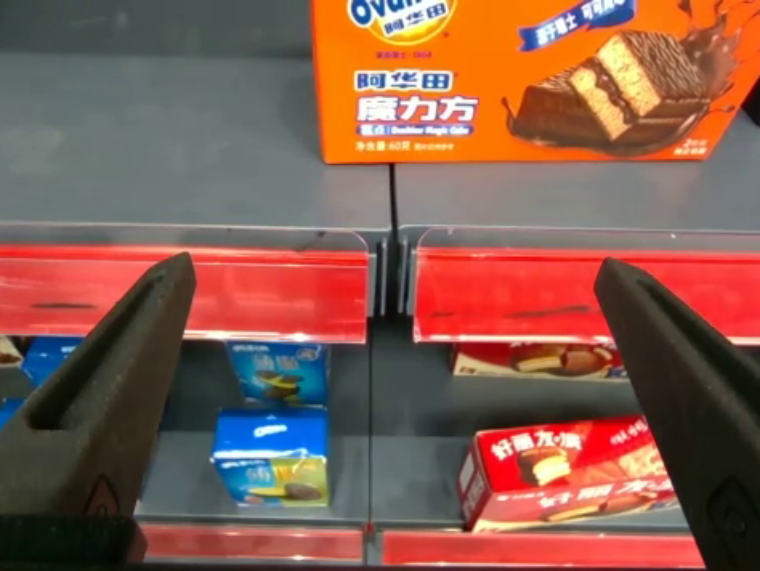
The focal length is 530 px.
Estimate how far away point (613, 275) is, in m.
0.116
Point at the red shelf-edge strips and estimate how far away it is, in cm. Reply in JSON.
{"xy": [236, 289], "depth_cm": 21.5}
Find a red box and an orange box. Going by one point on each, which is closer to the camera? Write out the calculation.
Red box: at (574, 472), depth ≈ 45.3 cm
Orange box: at (517, 80), depth ≈ 20.5 cm
Comparison: 20.5 < 45.3
Closer to the camera: orange box
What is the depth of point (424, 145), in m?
0.227
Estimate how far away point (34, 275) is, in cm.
21.2
